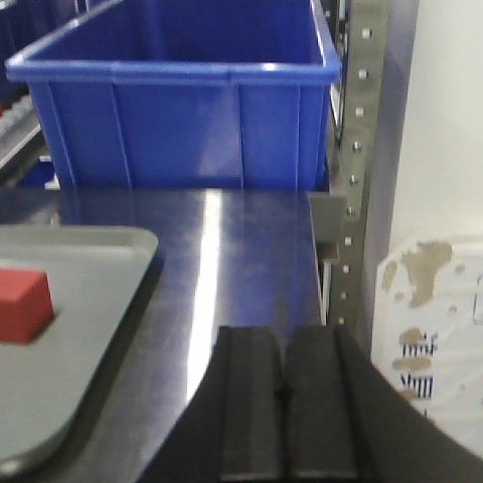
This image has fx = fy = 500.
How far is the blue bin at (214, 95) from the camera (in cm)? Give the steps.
Physical size: about 31.5 cm
Endpoints: (32, 95), (327, 95)
Size in the image = 327 - 32 = 295 px
Depth = focal length * physical size / size in the image = 500 * 31.5 / 295 = 53.4 cm
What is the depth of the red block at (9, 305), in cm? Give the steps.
Physical size: about 4.8 cm
Endpoints: (9, 268), (9, 341)
Size in the image = 341 - 268 = 73 px
Depth = focal length * physical size / size in the image = 500 * 4.8 / 73 = 32.9 cm
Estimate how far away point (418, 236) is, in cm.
84.7
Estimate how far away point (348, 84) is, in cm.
67.3
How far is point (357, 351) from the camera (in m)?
0.102
